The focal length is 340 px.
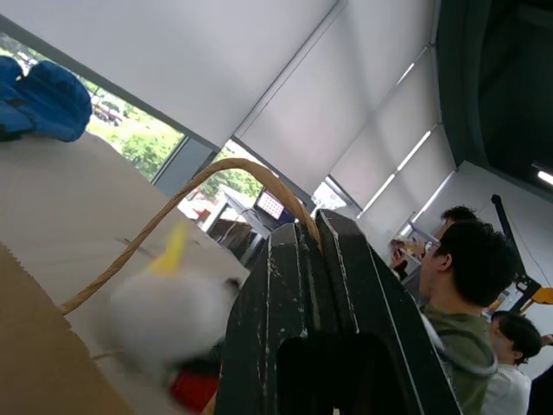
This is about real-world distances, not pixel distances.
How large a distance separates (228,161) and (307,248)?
0.043 m

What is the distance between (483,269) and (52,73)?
38.82 inches

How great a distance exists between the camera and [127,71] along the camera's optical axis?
1.029 metres

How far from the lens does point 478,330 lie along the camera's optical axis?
80.6cm

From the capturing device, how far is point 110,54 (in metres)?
0.955

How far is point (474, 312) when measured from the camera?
84.7cm

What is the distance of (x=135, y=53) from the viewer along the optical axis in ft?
3.316

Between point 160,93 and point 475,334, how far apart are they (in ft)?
3.845

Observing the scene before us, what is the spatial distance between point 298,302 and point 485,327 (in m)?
0.950

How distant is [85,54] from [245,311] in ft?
3.506

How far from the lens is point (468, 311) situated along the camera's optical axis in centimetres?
84.7

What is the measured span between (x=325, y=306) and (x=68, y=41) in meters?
1.044

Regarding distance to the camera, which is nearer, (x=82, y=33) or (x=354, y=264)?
(x=354, y=264)

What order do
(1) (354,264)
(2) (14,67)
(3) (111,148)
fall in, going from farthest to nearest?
(3) (111,148), (2) (14,67), (1) (354,264)

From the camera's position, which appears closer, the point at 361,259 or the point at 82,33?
the point at 361,259

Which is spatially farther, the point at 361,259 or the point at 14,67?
the point at 14,67

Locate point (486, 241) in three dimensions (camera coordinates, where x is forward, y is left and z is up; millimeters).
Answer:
(840, -518, -82)

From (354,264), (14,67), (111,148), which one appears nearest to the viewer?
(354,264)

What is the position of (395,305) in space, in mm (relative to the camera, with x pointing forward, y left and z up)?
(61, -21, -17)

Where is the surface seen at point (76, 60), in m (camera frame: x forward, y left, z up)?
(0.893, 0.525, 0.391)

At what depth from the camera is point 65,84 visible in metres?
0.559

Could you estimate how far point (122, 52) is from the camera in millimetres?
978

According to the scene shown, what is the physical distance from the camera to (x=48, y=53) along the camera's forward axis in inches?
31.44
